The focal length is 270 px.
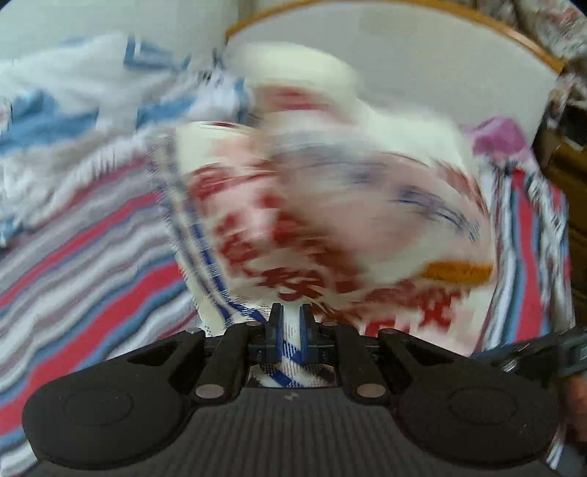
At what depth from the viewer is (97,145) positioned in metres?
0.41

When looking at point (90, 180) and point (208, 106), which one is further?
point (208, 106)

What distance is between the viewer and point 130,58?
442 mm

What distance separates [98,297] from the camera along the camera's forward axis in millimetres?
201

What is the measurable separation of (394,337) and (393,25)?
92.5cm

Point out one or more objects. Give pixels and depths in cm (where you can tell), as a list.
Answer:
- shopping bag [331,219]
- striped blanket [91,257]: 24.5 cm

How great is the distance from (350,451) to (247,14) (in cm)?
155.5

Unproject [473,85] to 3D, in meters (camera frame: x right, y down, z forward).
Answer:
(0.498, -0.434, 0.527)

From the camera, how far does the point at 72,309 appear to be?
0.19 metres

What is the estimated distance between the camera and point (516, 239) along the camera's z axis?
23.6cm

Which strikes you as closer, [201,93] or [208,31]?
[201,93]

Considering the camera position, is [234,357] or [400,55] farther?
[400,55]

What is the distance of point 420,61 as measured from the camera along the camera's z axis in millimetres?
596

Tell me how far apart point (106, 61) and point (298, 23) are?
74.5 centimetres

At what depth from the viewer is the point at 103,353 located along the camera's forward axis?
0.16 m

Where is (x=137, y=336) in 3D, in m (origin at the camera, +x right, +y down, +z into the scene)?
(-0.113, 0.068, 0.173)

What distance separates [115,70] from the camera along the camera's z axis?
427 millimetres

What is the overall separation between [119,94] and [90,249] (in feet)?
1.36
